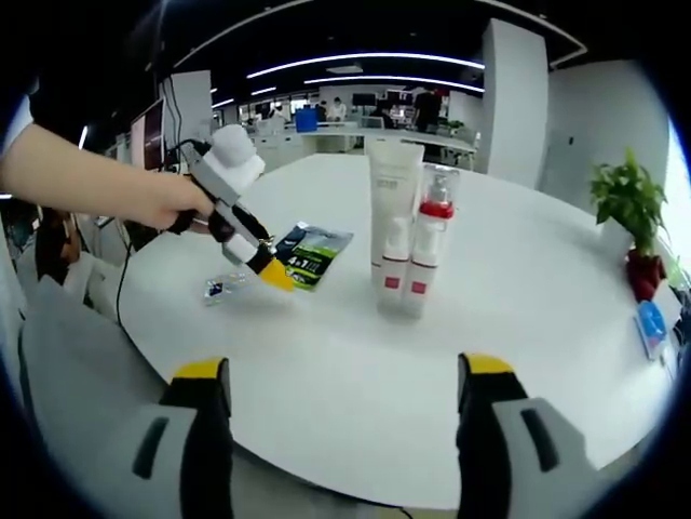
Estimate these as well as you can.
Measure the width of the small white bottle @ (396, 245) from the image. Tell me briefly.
Approximately 27 millimeters.
